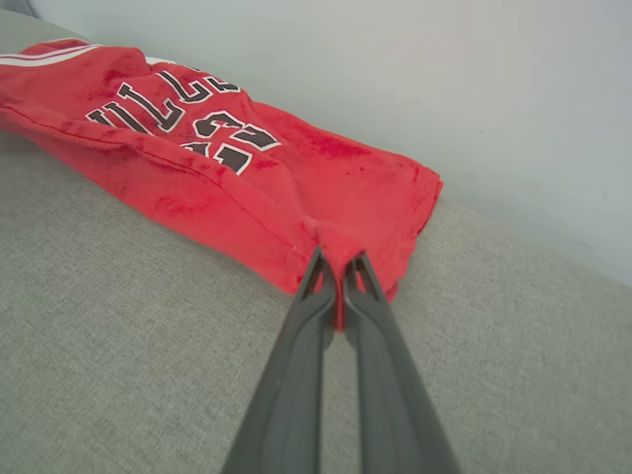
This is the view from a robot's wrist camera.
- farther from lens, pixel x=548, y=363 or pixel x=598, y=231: Pixel x=598, y=231
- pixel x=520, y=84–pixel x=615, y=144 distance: 4.7 in
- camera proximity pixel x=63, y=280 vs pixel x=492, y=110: Pixel x=63, y=280
